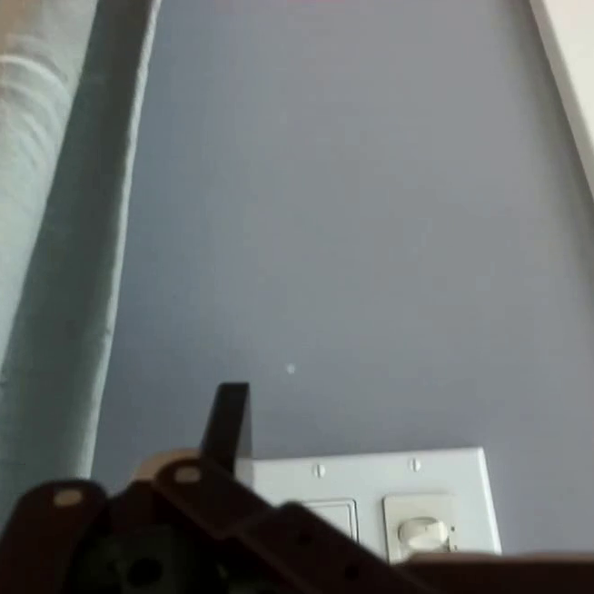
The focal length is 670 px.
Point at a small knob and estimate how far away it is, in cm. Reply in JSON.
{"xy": [424, 534], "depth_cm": 28.9}
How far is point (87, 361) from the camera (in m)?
0.28
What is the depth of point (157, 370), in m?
0.35
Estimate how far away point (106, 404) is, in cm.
34.0
